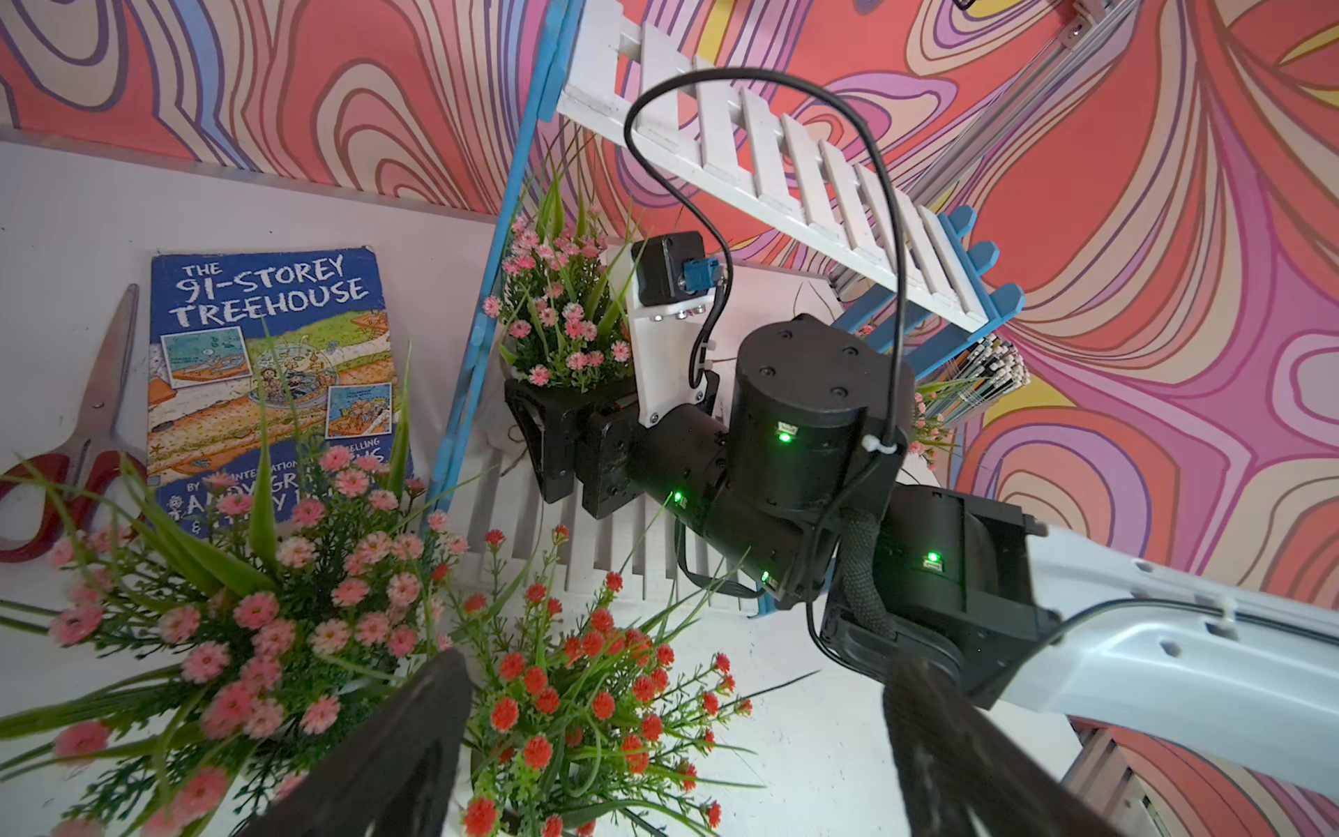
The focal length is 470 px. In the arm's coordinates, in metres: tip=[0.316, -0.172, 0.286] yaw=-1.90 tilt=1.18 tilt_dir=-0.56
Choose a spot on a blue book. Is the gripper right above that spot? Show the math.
Blue book: pixel (270, 347)
Spot straight below the gripper: (521, 728)
Error right in the image ≈ -0.179 m
Error up in the image ≈ 0.207 m
Image right, in the arm's axes = (cos(yaw), sin(yaw)) = (cos(-1.90), sin(-1.90)) = (-0.323, -0.946)
Image up, in the arm's axes = (-sin(yaw), cos(yaw)) = (0.946, -0.323)
Move = error right · image right + error up · image up = -0.179 · (-0.323, -0.946) + 0.207 · (0.946, -0.323) = (0.254, 0.102) m
New position = tip + move = (0.316, -0.172) + (0.254, 0.102) = (0.570, -0.070) m
Distance to move = √(0.254² + 0.102²) = 0.274 m
Lined up (within 0.02 m)? 0.274 ≥ 0.02, so no
